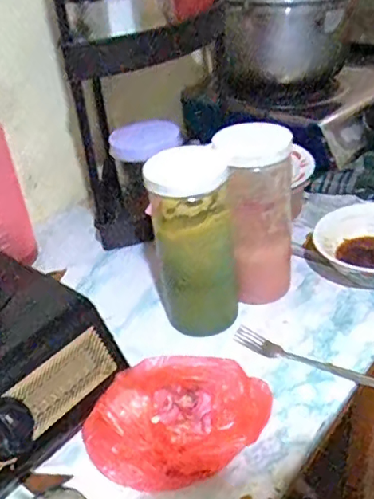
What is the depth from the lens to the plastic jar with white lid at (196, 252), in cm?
65.4
